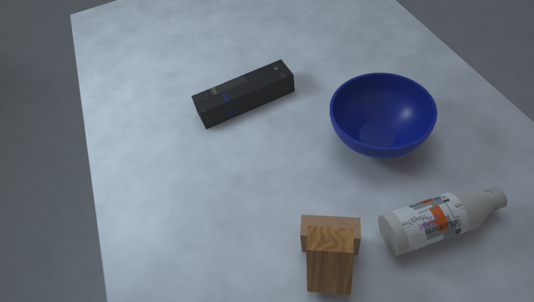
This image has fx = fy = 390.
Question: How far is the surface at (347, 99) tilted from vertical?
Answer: roughly 28 degrees

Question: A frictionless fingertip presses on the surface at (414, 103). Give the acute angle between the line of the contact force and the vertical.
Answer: roughly 62 degrees

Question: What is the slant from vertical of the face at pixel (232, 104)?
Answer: roughly 0 degrees

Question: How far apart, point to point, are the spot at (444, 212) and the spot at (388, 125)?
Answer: roughly 21.0 centimeters

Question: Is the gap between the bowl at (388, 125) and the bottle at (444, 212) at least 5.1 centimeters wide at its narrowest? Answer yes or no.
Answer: yes

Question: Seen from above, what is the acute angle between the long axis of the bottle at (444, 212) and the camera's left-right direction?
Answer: roughly 17 degrees

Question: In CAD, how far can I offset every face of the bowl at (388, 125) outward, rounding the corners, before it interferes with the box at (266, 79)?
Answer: roughly 10.4 centimeters

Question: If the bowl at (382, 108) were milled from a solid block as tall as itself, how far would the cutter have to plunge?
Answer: roughly 6.7 centimeters

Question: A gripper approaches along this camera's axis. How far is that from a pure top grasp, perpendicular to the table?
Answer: roughly 37 degrees

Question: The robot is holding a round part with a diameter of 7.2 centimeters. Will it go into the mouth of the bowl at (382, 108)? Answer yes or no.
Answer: yes

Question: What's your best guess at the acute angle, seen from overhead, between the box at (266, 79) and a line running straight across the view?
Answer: roughly 26 degrees

